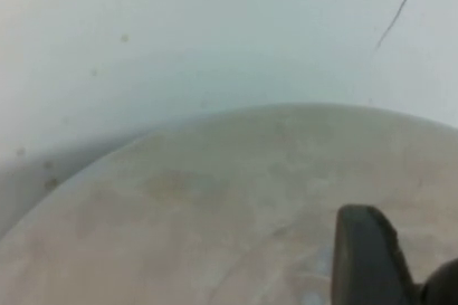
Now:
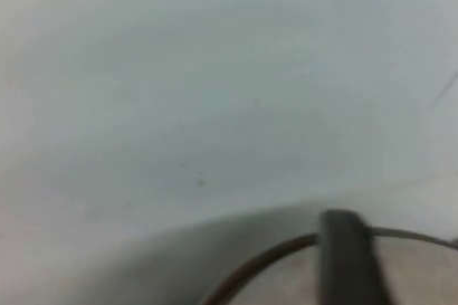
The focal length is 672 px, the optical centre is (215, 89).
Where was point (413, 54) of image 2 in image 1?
out of view
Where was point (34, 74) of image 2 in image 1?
out of view
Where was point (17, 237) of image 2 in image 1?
out of view
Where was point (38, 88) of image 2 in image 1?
out of view
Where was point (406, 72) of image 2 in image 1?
out of view
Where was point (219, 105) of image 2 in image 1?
out of view
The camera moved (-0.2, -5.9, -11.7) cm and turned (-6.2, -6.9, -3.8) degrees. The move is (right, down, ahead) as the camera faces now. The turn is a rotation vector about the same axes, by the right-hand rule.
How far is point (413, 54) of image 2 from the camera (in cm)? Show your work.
Same point in image 1: out of view, so can't triangulate
Estimated depth ≈ 33.1 cm
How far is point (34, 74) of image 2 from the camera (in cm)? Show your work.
Same point in image 1: out of view, so can't triangulate
Estimated depth ≈ 26.9 cm
